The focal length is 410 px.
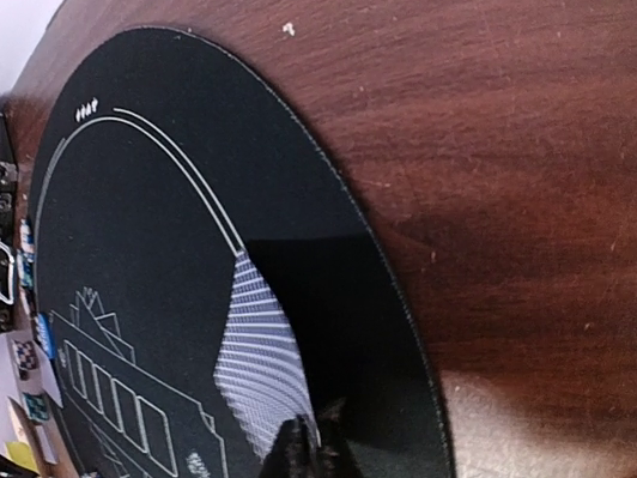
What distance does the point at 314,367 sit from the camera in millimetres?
126

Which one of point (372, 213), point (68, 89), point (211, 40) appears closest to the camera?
point (372, 213)

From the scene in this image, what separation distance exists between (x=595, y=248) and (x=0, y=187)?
557mm

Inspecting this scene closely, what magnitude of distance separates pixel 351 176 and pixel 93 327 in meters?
0.23

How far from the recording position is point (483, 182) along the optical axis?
0.09 metres

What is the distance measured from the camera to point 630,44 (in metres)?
0.07

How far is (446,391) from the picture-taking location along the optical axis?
0.10m

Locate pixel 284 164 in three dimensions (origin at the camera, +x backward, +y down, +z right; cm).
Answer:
(-12.8, -2.4, -1.1)

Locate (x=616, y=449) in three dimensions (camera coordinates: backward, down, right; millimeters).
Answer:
(-74, 54, 75)

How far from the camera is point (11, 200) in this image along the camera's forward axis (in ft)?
1.35

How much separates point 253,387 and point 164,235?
8.1 centimetres

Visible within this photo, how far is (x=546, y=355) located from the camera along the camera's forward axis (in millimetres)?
86

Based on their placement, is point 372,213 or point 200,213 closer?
point 372,213

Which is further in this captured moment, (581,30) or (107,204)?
(107,204)

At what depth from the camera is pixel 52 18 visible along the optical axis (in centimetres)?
31.2

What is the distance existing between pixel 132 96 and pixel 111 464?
0.28 m

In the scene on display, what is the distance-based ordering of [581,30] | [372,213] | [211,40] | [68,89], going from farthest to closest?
[68,89], [211,40], [372,213], [581,30]

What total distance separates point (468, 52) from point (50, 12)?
42.3cm

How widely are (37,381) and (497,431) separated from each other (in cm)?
56.9

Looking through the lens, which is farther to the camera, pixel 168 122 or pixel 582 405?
pixel 168 122

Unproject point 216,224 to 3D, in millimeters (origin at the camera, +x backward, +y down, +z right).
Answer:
(-151, -5, -39)

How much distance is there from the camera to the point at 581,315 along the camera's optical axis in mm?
80

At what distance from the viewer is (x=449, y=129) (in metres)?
0.10
